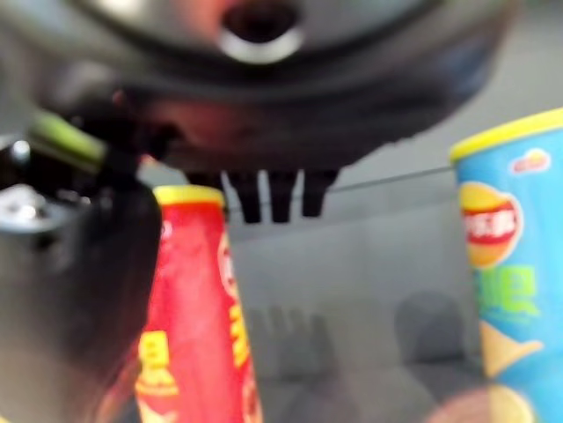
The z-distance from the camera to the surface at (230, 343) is 0.16m.
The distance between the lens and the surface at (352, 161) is 0.08m.
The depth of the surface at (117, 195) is 0.06m.
